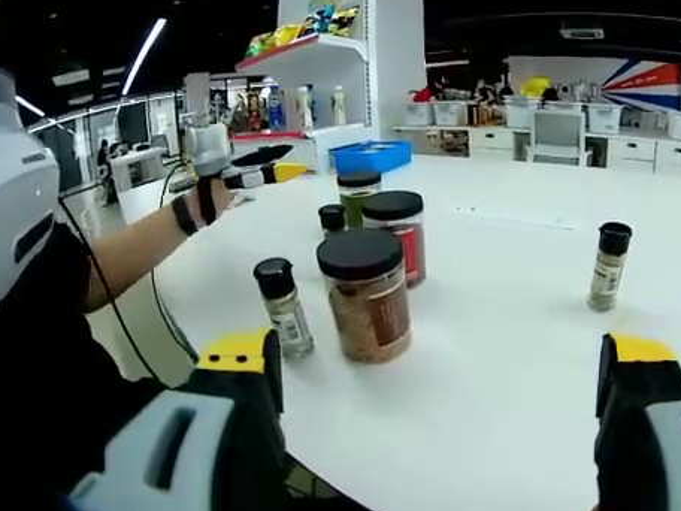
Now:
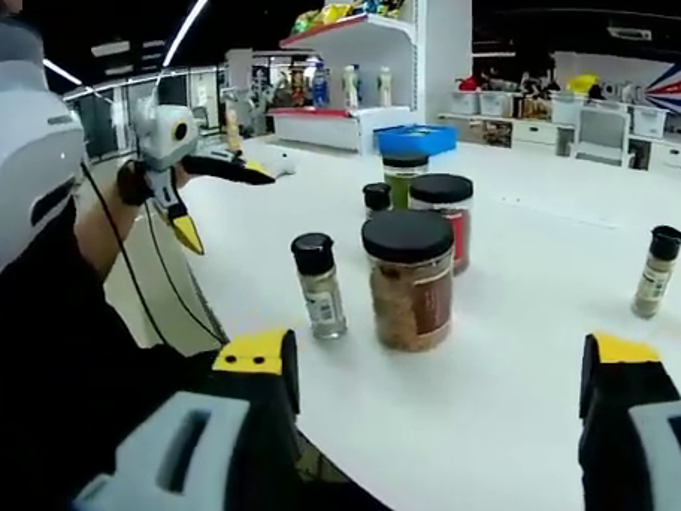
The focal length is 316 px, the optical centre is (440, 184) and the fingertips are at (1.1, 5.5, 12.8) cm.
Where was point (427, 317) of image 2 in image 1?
[386, 329]
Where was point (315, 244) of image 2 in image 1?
[276, 269]
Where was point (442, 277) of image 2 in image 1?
[395, 290]
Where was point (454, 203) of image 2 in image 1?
[406, 219]
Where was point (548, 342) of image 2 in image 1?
[508, 344]
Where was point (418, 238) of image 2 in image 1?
[370, 256]
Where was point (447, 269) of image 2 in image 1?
[399, 283]
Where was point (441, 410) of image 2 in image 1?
[408, 415]
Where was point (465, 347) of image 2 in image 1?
[425, 355]
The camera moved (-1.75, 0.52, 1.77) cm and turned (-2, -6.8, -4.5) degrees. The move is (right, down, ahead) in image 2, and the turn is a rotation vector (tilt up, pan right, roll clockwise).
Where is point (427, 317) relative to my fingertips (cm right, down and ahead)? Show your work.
In image 1: (386, 329)
Lens distortion: too large to triangulate
Depth by eye ≈ 27.3 cm
Right of the camera ≈ -1.2 cm
Down from the camera ≈ 12.2 cm
From the fingertips = (right, down, depth) - fingertips = (-1.2, 12.2, 27.3) - (1.1, 5.5, 12.8) = (-2.3, 6.7, 14.5) cm
Between the fingers? no
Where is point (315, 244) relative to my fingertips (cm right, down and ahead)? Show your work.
In image 1: (276, 269)
Lens distortion: too large to triangulate
Depth by eye ≈ 26.8 cm
Right of the camera ≈ -11.4 cm
Down from the camera ≈ 5.5 cm
From the fingertips = (right, down, depth) - fingertips = (-11.4, 5.5, 26.8) - (1.1, 5.5, 12.8) = (-12.5, 0.0, 14.0) cm
Between the fingers? no
